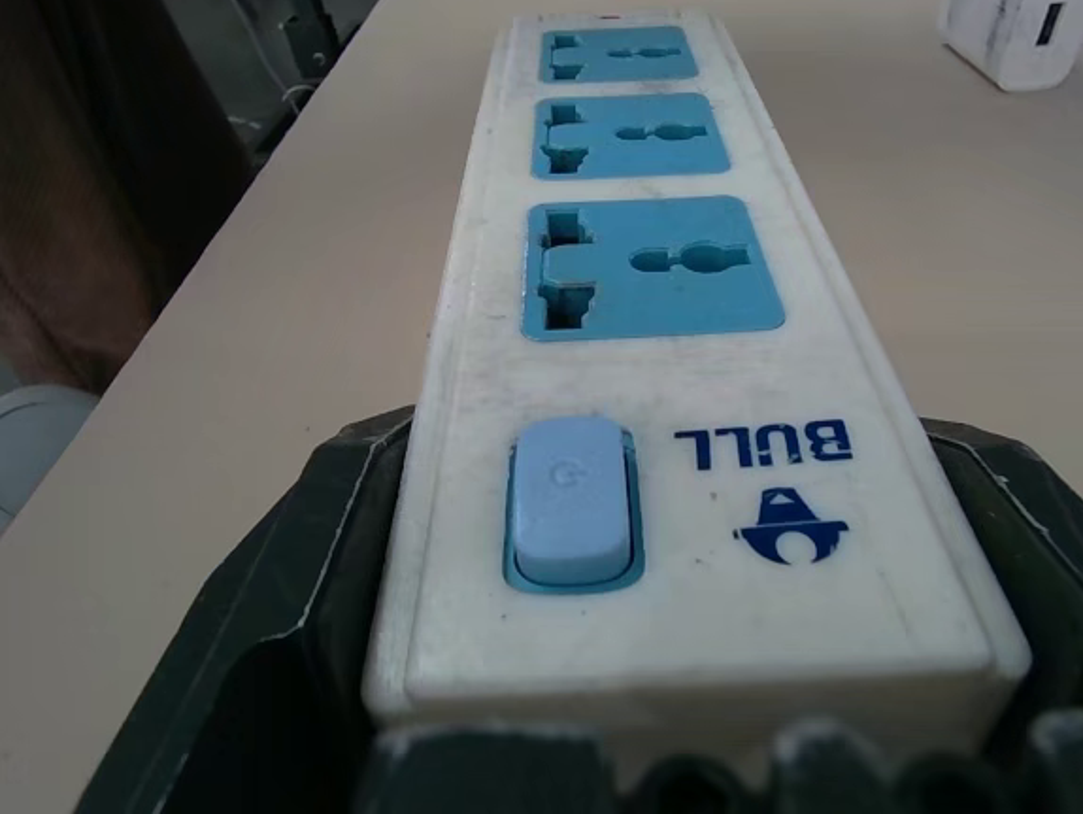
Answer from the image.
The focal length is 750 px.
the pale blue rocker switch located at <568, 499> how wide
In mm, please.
Width-wise, the pale blue rocker switch located at <568, 499> comes in at 11 millimeters.
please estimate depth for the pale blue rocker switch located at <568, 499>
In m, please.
In this image, the depth of the pale blue rocker switch located at <568, 499> is roughly 0.07 meters.
